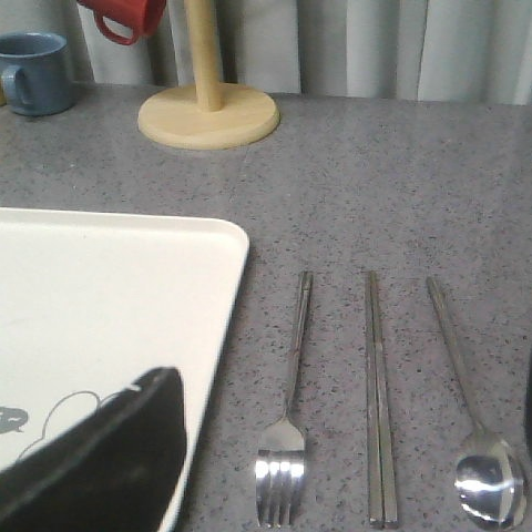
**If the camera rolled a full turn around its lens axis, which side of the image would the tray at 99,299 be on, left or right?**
Left

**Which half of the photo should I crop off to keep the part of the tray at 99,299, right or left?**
Right

